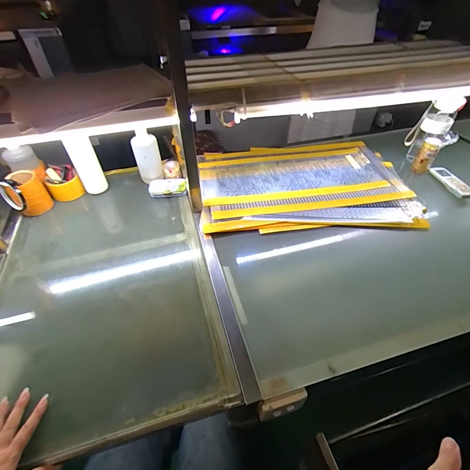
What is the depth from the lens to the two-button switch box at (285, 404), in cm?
51.3
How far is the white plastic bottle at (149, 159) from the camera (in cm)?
82.4
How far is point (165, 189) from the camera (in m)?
0.826
